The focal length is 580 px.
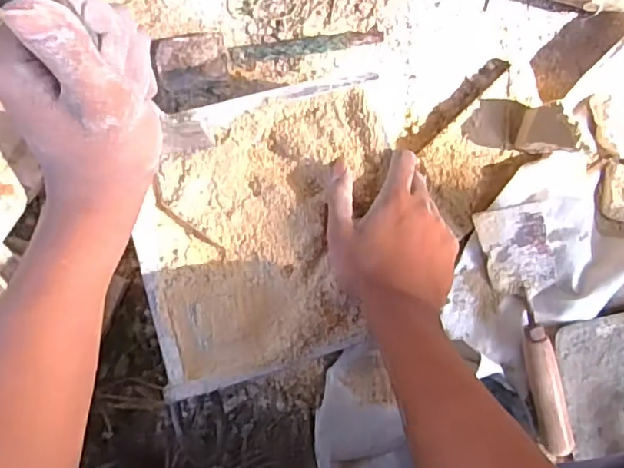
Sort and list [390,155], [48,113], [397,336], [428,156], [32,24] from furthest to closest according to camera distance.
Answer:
[428,156] > [390,155] > [397,336] > [48,113] > [32,24]

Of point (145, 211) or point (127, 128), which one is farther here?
point (145, 211)

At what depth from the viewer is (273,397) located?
2.082ft

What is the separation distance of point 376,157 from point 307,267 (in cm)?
11.1

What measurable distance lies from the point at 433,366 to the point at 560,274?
0.912 ft

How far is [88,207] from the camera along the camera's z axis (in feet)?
0.922

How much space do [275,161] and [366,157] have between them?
3.13 inches

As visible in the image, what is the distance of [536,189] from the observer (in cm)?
60.5

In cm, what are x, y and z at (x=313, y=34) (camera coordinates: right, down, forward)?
(0.4, -22.5, 63.2)

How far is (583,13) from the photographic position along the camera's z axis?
0.630m

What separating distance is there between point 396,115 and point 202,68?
21.5cm

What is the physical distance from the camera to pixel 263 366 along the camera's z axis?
50.1 cm

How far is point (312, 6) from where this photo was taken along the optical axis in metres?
0.632

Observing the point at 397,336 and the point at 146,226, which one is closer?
the point at 397,336

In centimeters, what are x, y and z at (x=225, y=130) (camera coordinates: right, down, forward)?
(-7.1, -9.0, 49.3)

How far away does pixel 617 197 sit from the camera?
61.6cm

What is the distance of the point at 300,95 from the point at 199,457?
37.5 centimetres

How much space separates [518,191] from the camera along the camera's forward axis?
1.975ft

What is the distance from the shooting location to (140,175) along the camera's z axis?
11.33 inches

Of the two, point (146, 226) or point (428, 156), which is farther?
point (428, 156)

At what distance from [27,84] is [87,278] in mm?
97

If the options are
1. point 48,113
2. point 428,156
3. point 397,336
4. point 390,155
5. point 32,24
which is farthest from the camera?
point 428,156

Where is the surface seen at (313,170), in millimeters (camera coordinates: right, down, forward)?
(3, -57, 506)
